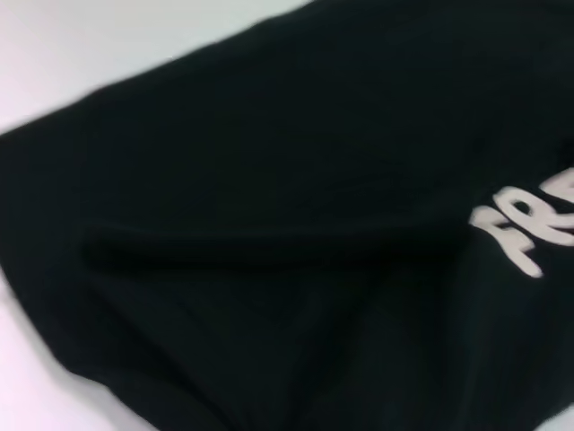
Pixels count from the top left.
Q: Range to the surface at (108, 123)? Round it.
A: 39 centimeters
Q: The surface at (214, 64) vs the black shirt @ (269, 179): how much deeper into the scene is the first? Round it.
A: 8 centimeters
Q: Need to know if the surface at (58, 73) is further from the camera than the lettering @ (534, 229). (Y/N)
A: Y
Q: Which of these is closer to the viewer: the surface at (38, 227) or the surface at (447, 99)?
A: The surface at (38, 227)
